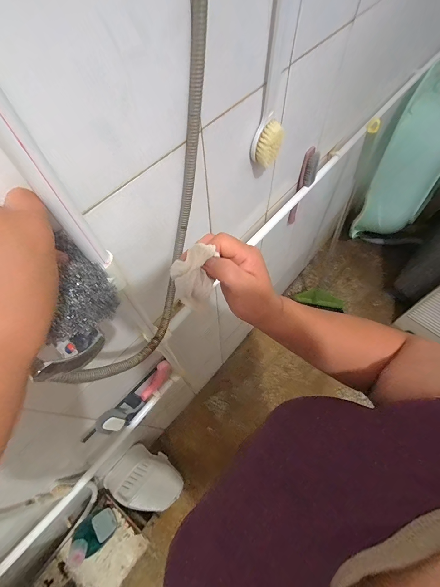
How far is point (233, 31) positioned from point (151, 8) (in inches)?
6.88

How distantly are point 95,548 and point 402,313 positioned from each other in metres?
1.673

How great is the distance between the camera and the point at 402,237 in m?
1.650

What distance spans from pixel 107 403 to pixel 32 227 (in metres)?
0.532

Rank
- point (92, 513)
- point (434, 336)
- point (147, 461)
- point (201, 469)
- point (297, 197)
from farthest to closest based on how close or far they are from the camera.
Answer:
point (434, 336), point (201, 469), point (147, 461), point (92, 513), point (297, 197)

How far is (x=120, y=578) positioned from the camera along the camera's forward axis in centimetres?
82.4

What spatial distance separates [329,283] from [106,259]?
157.3 centimetres

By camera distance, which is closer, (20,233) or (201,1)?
(20,233)

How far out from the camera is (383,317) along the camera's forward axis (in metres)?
1.554

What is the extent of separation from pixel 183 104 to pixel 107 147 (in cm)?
10.0

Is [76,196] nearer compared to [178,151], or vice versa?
[76,196]

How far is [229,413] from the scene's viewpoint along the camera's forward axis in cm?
134.7

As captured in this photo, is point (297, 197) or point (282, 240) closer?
point (297, 197)

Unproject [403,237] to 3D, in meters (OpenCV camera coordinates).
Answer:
(1.107, -0.338, 1.641)

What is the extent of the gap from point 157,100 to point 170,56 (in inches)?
1.46

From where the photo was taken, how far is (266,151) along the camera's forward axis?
441 mm

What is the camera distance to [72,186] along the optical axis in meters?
0.251

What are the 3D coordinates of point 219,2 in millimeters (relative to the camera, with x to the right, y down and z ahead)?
(0, -346, 324)

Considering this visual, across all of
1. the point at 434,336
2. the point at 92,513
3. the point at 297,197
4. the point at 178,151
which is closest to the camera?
the point at 178,151

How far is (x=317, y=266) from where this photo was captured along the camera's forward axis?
1628 mm

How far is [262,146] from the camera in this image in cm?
43.4

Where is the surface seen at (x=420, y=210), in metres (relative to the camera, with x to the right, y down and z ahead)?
(0.992, -0.412, 1.347)

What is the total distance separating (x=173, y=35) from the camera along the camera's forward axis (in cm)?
24.2
